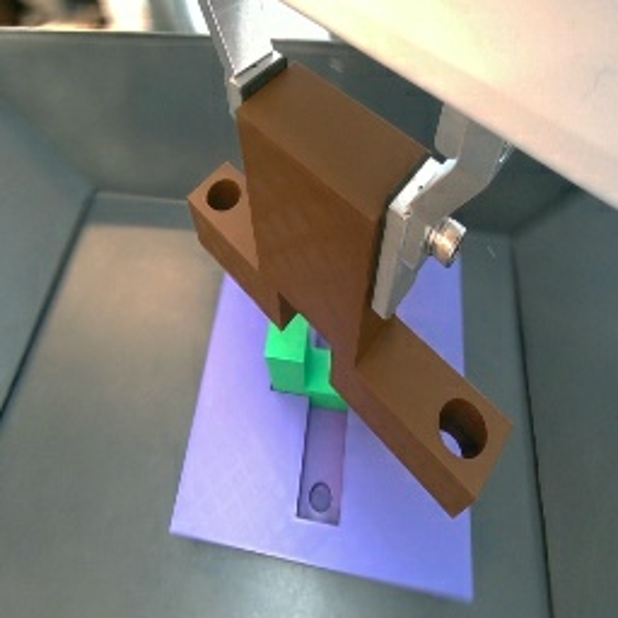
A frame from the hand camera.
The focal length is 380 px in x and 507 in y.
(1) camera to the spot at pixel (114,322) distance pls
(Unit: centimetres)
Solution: Looks like 42.6cm.
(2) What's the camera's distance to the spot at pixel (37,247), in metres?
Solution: Roughly 0.439m from the viewpoint.
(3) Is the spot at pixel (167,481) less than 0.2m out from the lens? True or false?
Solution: False.
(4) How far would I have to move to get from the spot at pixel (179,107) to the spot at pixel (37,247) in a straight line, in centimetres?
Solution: Roughly 21.1cm.
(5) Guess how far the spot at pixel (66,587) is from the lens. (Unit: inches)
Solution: Around 13.0in.
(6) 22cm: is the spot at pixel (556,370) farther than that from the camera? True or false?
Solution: True.
